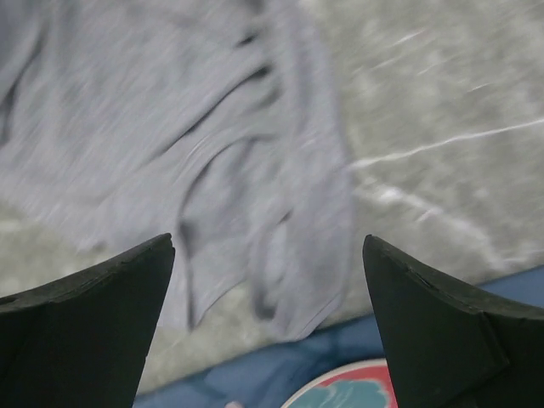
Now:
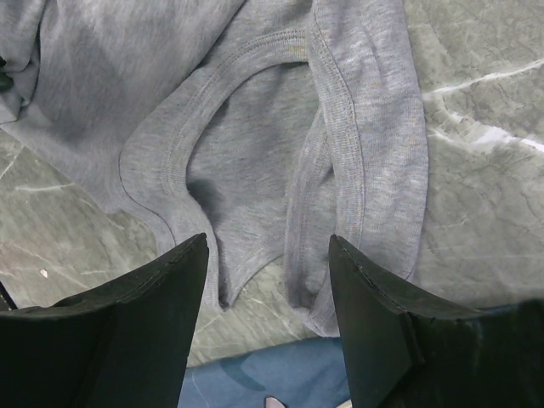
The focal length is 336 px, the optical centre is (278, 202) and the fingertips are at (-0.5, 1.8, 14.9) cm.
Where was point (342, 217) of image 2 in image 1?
[295, 248]
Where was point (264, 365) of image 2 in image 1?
[226, 376]
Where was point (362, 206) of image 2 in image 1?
[309, 240]
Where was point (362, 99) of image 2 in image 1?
[314, 167]
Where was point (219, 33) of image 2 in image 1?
[205, 113]
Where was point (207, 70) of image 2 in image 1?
[195, 138]
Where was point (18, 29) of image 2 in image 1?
out of view
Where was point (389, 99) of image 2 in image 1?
[330, 168]
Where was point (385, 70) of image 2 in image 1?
[330, 149]
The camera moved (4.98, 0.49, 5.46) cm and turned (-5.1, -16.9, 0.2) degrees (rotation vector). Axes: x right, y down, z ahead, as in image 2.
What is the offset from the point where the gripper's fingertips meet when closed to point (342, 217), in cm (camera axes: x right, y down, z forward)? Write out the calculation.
In image 1: (295, 248)
Lens distortion: small
With the camera's turn undone = (295, 248) rotated by (5.1, 16.9, -0.2) degrees = (399, 219)
Shift in x = 399 - 342 = 57 px
Pixels from centre = 399 - 278 = 121 px
Depth = (focal length * move right - pixels from centre * move ahead) / shift = (336 * 4.98 - 121 * 5.46) / 57 = (1673.28 - 660.66) / 57 = 1012.62 / 57 = 17.8 cm
Right of the camera = (x - centre x) * depth / focal length = (342 - 278) * 17.8 / 336 = 3.4 cm
Down from the camera = (y - centre y) * depth / focal length = (217 - 202) * 17.8 / 336 = 0.8 cm
Offset = (right, down, depth) - fingertips = (3.4, 0.8, 17.8) - (-0.5, 1.8, 14.9) = (3.9, -1.0, 2.9) cm
Would closing now pinch that exact spot? no
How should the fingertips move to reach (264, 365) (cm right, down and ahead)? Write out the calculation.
In image 1: (226, 376)
Lens distortion: small
With the camera's turn undone = (226, 376) rotated by (5.1, 16.9, -0.2) degrees = (327, 339)
Shift in x = 327 - 264 = 63 px
Pixels from centre = 327 - 278 = 49 px
Depth = (focal length * move right - pixels from centre * move ahead) / shift = (336 * 4.98 - 49 * 5.46) / 63 = (1673.28 - 267.54) / 63 = 1405.74 / 63 = 22.3 cm
Right of the camera = (x - centre x) * depth / focal length = (264 - 278) * 22.3 / 336 = -0.9 cm
Down from the camera = (y - centre y) * depth / focal length = (365 - 202) * 22.3 / 336 = 10.8 cm
Offset = (right, down, depth) - fingertips = (-0.9, 10.8, 22.3) - (-0.5, 1.8, 14.9) = (-0.4, 9.0, 7.4) cm
Would closing now pinch that exact spot? no
